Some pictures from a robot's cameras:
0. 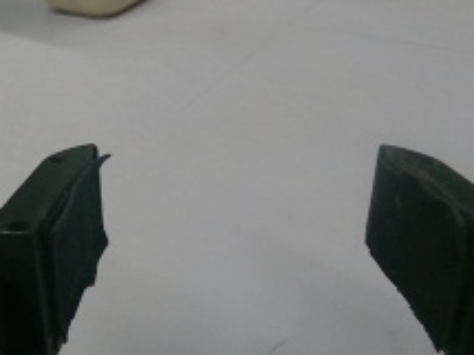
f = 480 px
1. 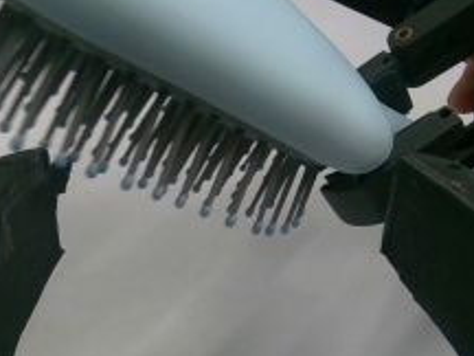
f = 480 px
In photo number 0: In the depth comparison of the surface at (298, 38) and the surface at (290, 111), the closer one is the surface at (290, 111).
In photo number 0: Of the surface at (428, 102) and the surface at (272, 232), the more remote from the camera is the surface at (428, 102).
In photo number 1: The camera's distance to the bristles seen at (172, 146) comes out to 0.10 meters.
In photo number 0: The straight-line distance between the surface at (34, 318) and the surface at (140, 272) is 0.10 meters.
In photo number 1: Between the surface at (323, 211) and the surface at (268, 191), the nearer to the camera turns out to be the surface at (268, 191).
